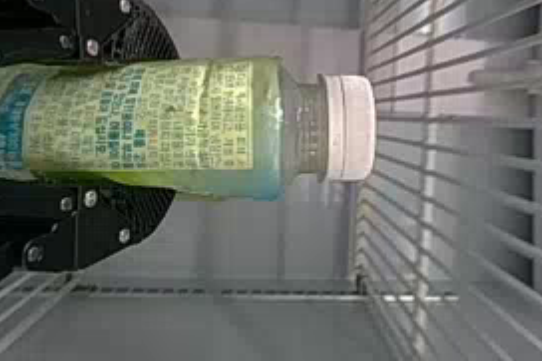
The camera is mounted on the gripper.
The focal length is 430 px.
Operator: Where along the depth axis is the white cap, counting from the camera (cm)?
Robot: 16.1
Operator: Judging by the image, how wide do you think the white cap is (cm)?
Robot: 1.8
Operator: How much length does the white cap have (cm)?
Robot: 4.0
